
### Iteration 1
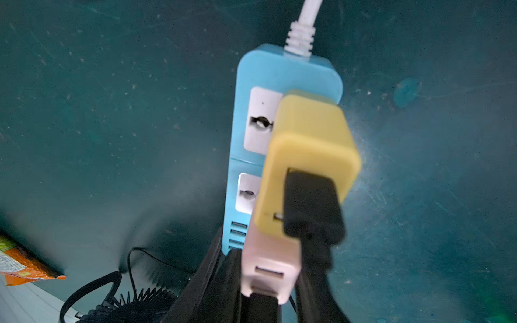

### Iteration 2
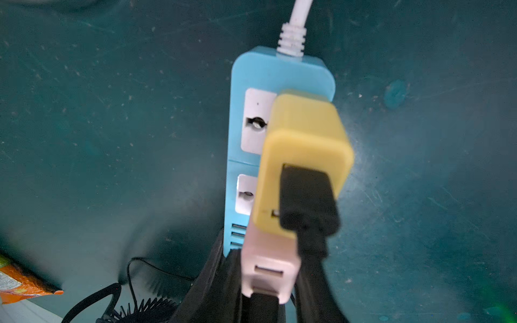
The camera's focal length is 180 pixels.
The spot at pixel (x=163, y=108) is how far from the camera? 13.7 centimeters
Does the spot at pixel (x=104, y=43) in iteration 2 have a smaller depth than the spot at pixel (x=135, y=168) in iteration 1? yes
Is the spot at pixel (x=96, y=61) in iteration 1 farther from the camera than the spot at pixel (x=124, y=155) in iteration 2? no
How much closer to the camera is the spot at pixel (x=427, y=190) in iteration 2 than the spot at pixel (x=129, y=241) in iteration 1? 10.1 centimeters
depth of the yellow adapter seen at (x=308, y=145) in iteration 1 5.8 centimeters
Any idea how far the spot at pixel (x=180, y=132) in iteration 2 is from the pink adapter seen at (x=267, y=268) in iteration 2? 11.4 centimeters
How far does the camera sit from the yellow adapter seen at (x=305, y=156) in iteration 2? 6.1 centimeters
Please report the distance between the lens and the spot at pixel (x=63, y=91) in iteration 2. 14.1 centimeters
